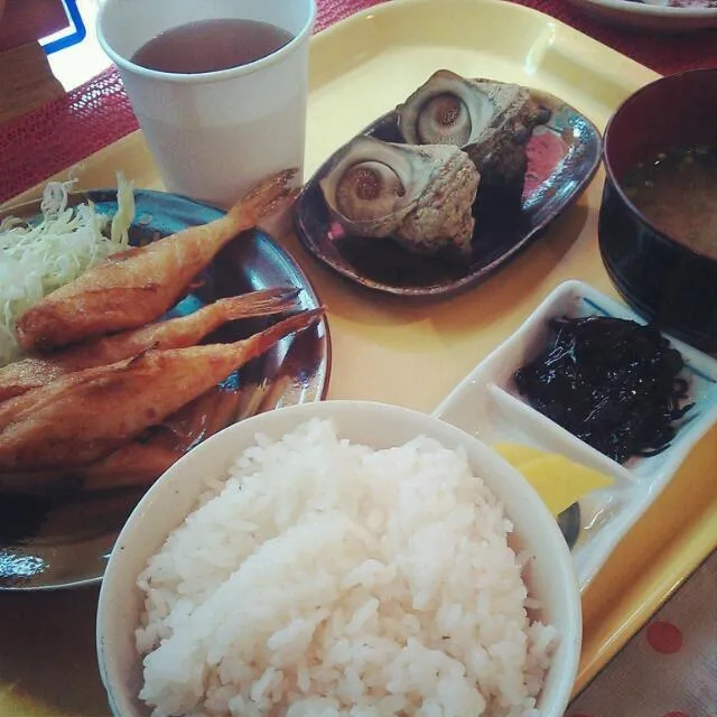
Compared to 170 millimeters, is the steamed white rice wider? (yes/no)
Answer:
no
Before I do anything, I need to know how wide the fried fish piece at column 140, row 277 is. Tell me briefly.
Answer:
Just about 29 millimeters.
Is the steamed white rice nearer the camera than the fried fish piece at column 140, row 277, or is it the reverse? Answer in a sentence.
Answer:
The closer one is the steamed white rice.
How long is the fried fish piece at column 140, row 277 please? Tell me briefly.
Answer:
Probably 124 millimeters.
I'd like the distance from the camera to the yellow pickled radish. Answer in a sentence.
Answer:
It's roughly 427 millimeters from the lens.
